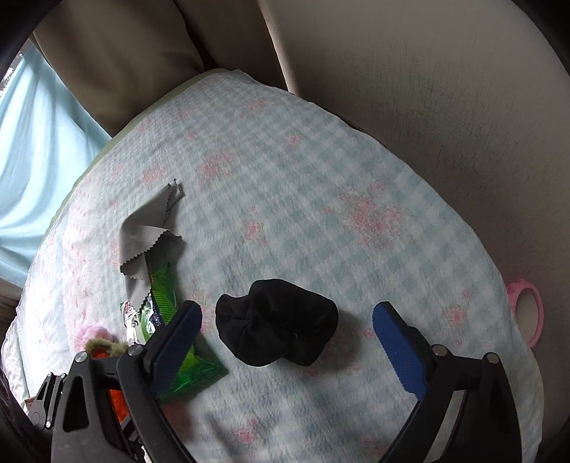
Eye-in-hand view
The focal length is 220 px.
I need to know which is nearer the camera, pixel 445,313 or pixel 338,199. pixel 445,313
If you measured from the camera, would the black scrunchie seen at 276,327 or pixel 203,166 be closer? the black scrunchie seen at 276,327
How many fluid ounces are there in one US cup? Eight fluid ounces
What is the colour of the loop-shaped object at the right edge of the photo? Pink
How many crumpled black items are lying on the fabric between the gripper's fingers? There is one crumpled black item between the gripper's fingers.
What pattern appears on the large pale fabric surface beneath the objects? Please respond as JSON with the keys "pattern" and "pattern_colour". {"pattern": "floral", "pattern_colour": "pink"}
